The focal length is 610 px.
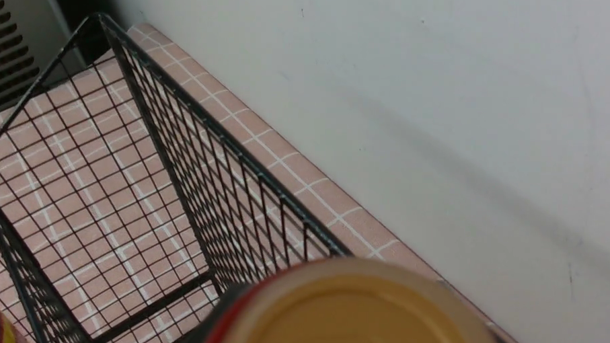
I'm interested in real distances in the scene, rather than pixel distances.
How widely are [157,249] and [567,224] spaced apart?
327 mm

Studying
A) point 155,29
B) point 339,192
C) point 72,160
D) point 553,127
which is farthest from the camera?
point 155,29

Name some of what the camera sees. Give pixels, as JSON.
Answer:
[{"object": "tan cap", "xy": [355, 330]}]

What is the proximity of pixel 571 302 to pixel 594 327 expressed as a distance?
0.052ft

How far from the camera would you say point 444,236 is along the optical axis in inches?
15.64

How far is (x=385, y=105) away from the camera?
14.74 inches

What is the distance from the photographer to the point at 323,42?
40.1 cm

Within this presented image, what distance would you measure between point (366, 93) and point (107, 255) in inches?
10.31

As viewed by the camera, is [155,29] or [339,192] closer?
[339,192]

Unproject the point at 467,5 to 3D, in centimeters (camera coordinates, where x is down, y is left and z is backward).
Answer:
(-7.3, -7.1, -26.6)

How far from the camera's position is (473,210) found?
352mm

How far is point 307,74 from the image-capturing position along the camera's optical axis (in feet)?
1.48

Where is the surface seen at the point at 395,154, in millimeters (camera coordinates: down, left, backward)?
(-11, -59, -396)

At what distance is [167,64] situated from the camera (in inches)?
27.73

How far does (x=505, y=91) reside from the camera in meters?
0.27

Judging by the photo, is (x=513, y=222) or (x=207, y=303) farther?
(x=207, y=303)

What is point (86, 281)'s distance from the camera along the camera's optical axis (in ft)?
1.60

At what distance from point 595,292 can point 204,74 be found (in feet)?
1.58
